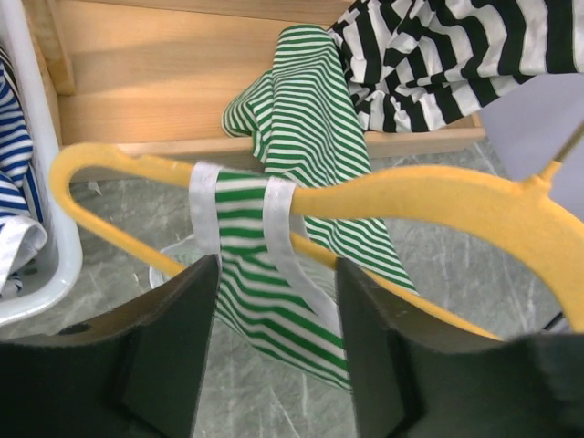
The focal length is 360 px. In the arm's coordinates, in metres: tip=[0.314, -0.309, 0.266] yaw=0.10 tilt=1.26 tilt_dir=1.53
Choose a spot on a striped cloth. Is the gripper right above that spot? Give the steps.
Striped cloth: at (23, 236)
Where the gripper would land: (264, 270)
Gap right in the image ≈ -0.135 m
Gap up in the image ≈ 0.038 m
Image right, in the arm's axes = (cos(yaw), sin(yaw)) = (cos(0.10), sin(0.10)) = (0.995, 0.100)
Image up, in the arm's axes = (-sin(yaw), cos(yaw)) = (-0.100, 0.995)
Move = gap right * image right + gap up * image up = -0.135 * (0.995, 0.100) + 0.038 * (-0.100, 0.995) = (-0.138, 0.024) m
Goal = tip + move = (0.314, -0.309) + (-0.138, 0.024) = (0.176, -0.285) m
Length of the move = sqrt((-0.138)^2 + 0.024^2) = 0.140 m
Lined up (within 0.02 m)? 0.140 >= 0.02, so no
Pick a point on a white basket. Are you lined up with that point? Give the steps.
White basket: at (49, 278)
Where the gripper would land: (264, 270)
Gap right in the image ≈ -0.114 m
Gap up in the image ≈ 0.010 m (measured parallel to the ground, though from here the point appears below the landing spot)
Image right, in the arm's axes = (cos(yaw), sin(yaw)) = (cos(0.10), sin(0.10)) = (0.995, 0.100)
Image up, in the arm's axes = (-sin(yaw), cos(yaw)) = (-0.100, 0.995)
Move = gap right * image right + gap up * image up = -0.114 * (0.995, 0.100) + 0.010 * (-0.100, 0.995) = (-0.114, -0.001) m
Goal = tip + move = (0.314, -0.309) + (-0.114, -0.001) = (0.200, -0.310) m
Length of the move = sqrt((-0.114)^2 + (-0.001)^2) = 0.114 m
Lined up (within 0.02 m)? 0.114 >= 0.02, so no
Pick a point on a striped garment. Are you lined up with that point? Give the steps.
Striped garment: at (426, 63)
Where the gripper would land: (264, 270)
Gap right in the image ≈ 0.220 m
Gap up in the image ≈ 0.286 m
Image right, in the arm's axes = (cos(yaw), sin(yaw)) = (cos(0.10), sin(0.10)) = (0.995, 0.100)
Image up, in the arm's axes = (-sin(yaw), cos(yaw)) = (-0.100, 0.995)
Move = gap right * image right + gap up * image up = 0.220 * (0.995, 0.100) + 0.286 * (-0.100, 0.995) = (0.190, 0.307) m
Goal = tip + move = (0.314, -0.309) + (0.190, 0.307) = (0.504, -0.002) m
Length of the move = sqrt(0.190^2 + 0.307^2) = 0.361 m
Lined up (within 0.02 m)? 0.361 >= 0.02, so no
